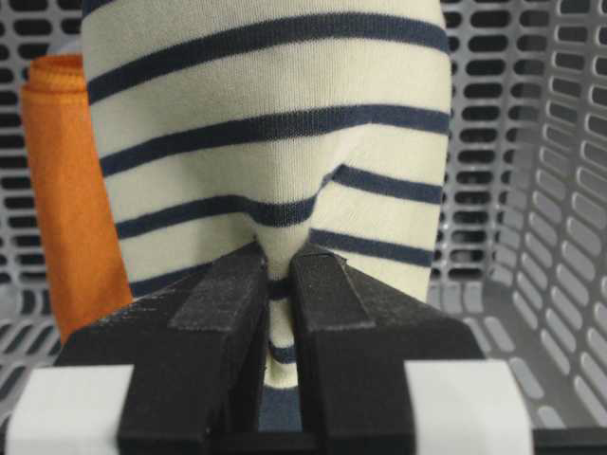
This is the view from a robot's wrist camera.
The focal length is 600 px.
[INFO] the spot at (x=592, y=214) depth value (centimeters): 33.1
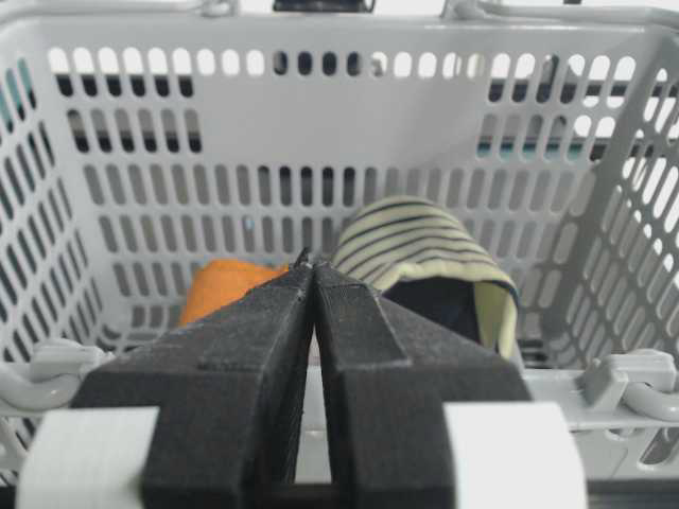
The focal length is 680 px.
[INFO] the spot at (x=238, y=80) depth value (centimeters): 38.8
